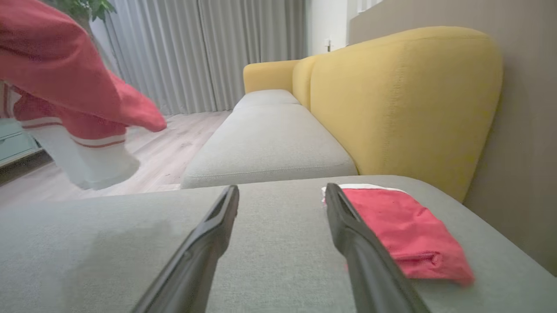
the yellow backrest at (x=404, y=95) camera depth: 0.51 meters.
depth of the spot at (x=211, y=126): 2.68 meters.
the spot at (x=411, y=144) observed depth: 0.55 meters.
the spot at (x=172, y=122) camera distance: 3.07 meters.
